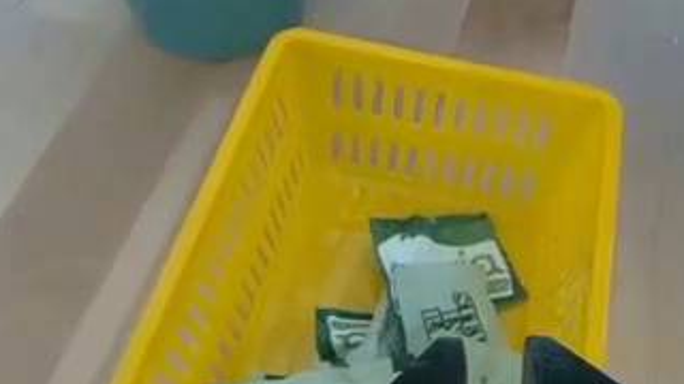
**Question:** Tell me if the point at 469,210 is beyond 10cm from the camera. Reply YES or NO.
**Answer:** YES

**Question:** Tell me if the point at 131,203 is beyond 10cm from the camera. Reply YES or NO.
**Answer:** YES

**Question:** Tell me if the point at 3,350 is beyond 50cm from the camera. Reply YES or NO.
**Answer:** NO

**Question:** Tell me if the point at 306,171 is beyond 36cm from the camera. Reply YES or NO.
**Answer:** NO

